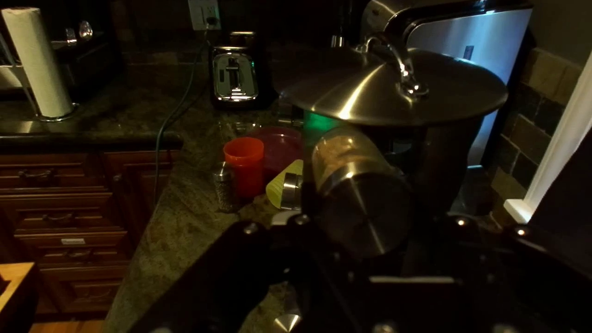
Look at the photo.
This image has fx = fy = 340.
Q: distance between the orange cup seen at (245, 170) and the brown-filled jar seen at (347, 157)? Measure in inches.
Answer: 19.4 in
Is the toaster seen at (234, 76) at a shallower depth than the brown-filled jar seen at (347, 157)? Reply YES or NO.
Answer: NO
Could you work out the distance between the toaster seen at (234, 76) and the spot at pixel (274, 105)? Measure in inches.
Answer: 6.2 in
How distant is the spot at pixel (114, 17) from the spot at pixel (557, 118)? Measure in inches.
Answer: 58.5 in
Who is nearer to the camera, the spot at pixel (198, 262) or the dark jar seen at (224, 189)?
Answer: the spot at pixel (198, 262)
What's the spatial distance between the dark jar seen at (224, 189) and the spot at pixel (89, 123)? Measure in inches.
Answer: 24.1 in
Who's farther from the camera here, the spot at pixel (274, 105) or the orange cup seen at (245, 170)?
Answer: the spot at pixel (274, 105)
